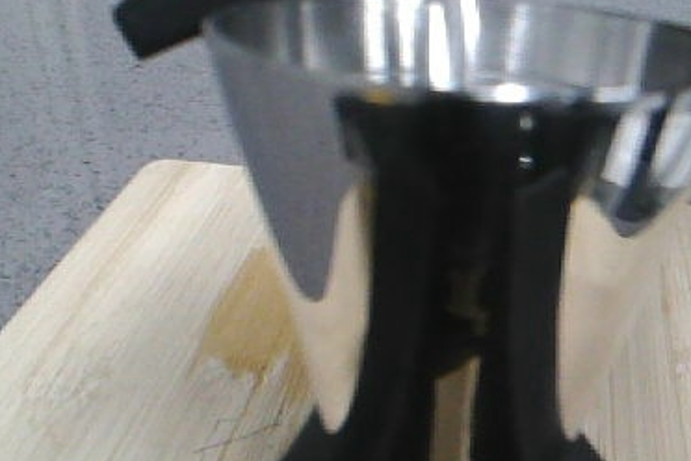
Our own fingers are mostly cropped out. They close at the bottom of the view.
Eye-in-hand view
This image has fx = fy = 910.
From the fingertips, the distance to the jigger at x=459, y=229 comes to 2.5 inches.
